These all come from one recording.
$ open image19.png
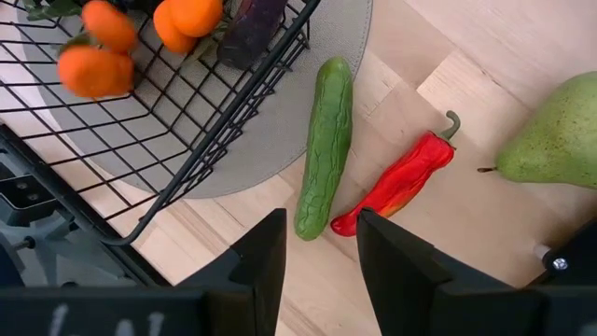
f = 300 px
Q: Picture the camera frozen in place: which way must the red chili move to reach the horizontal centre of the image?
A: left
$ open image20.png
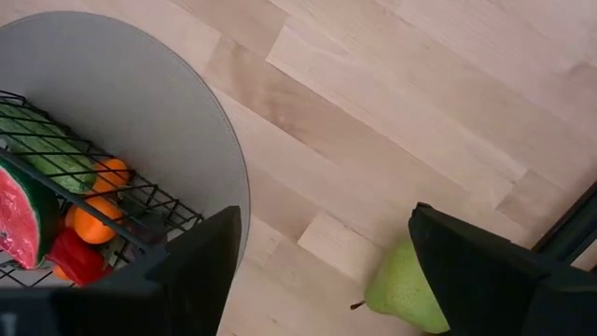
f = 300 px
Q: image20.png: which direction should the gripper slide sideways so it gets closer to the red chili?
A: left
